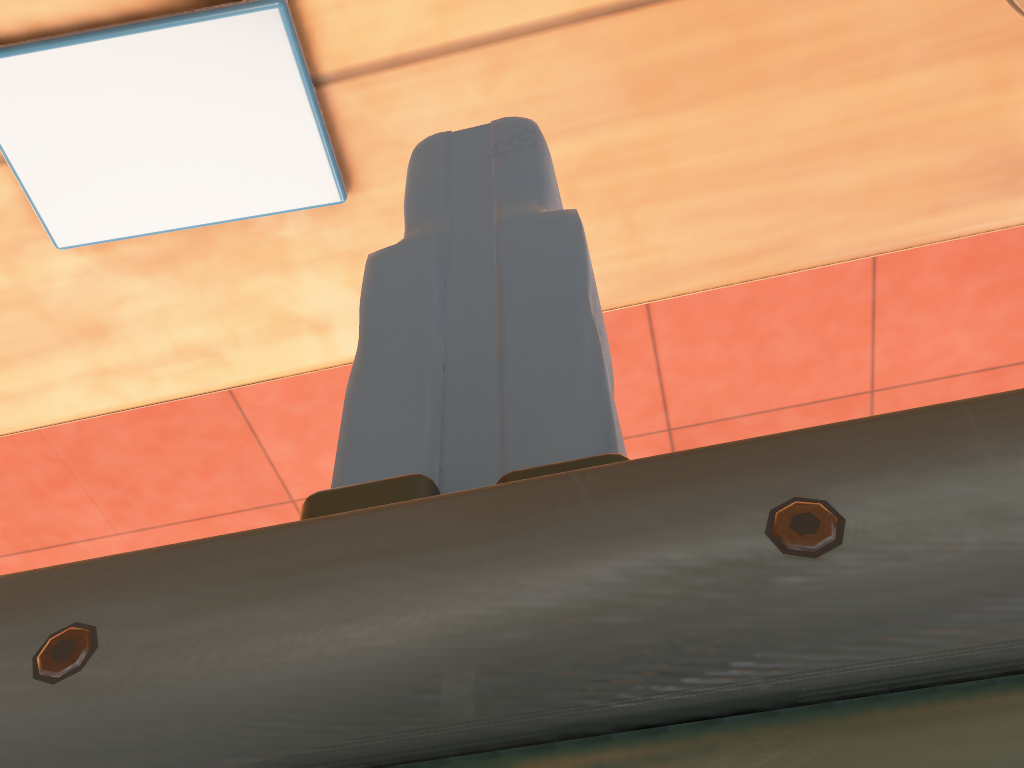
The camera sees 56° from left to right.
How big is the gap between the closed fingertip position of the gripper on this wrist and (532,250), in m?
0.040

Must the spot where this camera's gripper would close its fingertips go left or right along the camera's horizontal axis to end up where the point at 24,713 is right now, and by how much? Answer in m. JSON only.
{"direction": "left", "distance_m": 0.028}

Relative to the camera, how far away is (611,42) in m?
0.343

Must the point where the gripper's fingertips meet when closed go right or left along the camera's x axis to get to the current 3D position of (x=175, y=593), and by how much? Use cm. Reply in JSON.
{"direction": "left", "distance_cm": 2.0}

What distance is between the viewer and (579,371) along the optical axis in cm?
9.5

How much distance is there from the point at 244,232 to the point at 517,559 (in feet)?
1.149

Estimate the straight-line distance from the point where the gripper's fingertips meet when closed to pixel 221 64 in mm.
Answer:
224

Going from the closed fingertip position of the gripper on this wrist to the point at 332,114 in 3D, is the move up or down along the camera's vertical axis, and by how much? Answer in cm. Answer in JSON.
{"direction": "up", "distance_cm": 6.9}

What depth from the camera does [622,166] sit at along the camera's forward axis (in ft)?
1.229

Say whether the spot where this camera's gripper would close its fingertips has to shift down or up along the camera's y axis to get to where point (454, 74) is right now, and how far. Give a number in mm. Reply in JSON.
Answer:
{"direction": "up", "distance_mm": 81}

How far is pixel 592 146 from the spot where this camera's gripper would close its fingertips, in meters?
0.230

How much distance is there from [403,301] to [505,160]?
31mm

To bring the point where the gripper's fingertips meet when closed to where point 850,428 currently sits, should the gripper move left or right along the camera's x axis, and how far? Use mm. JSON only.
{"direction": "right", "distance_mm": 27}

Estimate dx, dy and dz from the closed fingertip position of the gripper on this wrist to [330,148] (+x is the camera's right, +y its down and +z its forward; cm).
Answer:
(-6.4, -5.6, 20.9)

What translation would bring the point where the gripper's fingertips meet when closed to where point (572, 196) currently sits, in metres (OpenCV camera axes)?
(0.028, -0.043, 0.233)

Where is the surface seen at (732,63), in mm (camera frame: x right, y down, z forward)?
(80, -116, 349)

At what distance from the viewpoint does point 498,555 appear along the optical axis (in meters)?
0.064

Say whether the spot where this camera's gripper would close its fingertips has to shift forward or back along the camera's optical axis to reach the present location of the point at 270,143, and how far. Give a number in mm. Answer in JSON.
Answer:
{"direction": "forward", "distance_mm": 205}

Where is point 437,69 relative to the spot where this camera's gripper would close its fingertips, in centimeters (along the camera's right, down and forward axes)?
(-2.3, -8.2, 19.7)

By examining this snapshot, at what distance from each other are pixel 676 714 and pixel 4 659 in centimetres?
4.7
